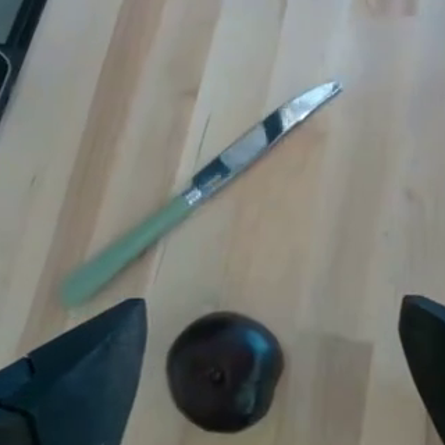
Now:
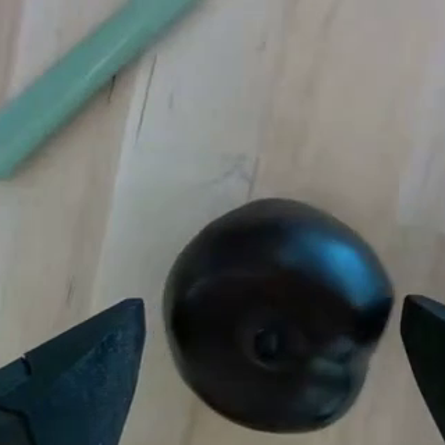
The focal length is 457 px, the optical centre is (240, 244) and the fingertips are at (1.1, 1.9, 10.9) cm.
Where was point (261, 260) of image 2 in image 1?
[212, 337]
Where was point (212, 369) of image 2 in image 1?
[187, 393]
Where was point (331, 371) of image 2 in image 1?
[250, 390]
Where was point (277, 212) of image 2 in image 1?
[223, 316]
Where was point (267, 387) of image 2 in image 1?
[216, 398]
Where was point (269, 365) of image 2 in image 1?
[216, 387]
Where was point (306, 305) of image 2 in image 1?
[238, 354]
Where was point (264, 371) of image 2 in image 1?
[214, 390]
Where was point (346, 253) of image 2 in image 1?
[258, 334]
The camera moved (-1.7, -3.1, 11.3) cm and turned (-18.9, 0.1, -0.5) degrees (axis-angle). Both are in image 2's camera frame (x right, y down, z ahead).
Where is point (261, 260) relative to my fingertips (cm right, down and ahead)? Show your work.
Same point in image 1: (212, 337)
Lens distortion: small
Without the rotation = (212, 337) rotated by (18.9, -0.1, 0.5) degrees = (211, 184)
Shift in y = 184 − 260 = -76 px
Pixels from centre = 184 − 244 = -60 px
Depth = (focal length × move down − pixels from centre × move ahead) / shift = (457 × (-3.1) − (-60) × 11.3) / (-76) = (-1416.7 − (-678)) / (-76) = -738.7 / (-76) = 9.7 cm
Right of the camera = (x − centre x) × depth / focal length = (261 − 240) × 9.7 / 457 = 0.4 cm
Down from the camera = (y − centre y) × depth / focal length = (260 − 244) × 9.7 / 457 = 0.3 cm
Offset = (right, down, depth) − fingertips = (0.4, 0.3, 9.7) − (1.1, 1.9, 10.9) = (-0.7, -1.6, -1.2) cm
Would closing now pinch that exact spot? no
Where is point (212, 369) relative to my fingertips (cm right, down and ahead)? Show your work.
Same point in image 1: (187, 393)
Lens distortion: small
Without the rotation = (187, 393) rotated by (18.9, -0.1, 0.5) degrees = (188, 237)
Shift in y = 237 − 369 = -132 px
Pixels from centre = 237 − 244 = -7 px
Depth = (focal length × move down − pixels from centre × move ahead) / shift = (457 × (-3.1) − (-7) × 11.3) / (-132) = (-1416.7 − (-79.1)) / (-132) = -1337.6 / (-132) = 10.1 cm
Right of the camera = (x − centre x) × depth / focal length = (212 − 240) × 10.1 / 457 = -0.6 cm
Down from the camera = (y − centre y) × depth / focal length = (369 − 244) × 10.1 / 457 = 2.8 cm
Offset = (right, down, depth) − fingertips = (-0.6, 2.8, 10.1) − (1.1, 1.9, 10.9) = (-1.7, 0.9, -0.8) cm
Would closing now pinch that exact spot? yes
